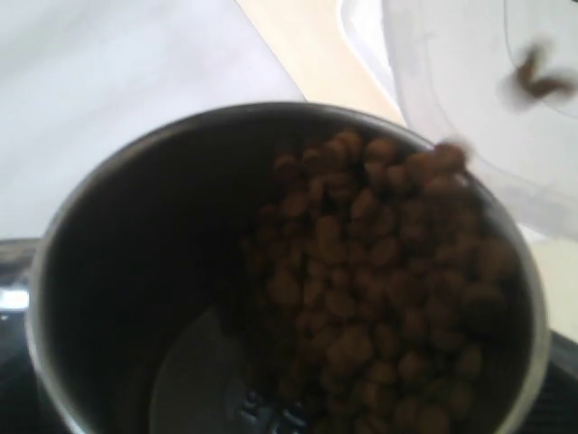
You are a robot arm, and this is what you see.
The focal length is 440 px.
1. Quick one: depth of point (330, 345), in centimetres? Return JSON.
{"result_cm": 7.8}
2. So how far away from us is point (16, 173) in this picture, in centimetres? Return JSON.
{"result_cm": 54.7}
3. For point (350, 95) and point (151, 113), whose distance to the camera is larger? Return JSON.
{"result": "point (151, 113)"}
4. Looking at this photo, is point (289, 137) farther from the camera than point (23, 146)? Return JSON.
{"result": false}
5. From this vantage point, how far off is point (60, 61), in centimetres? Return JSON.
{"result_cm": 58.6}
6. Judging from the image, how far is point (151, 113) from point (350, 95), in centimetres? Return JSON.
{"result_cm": 26.4}
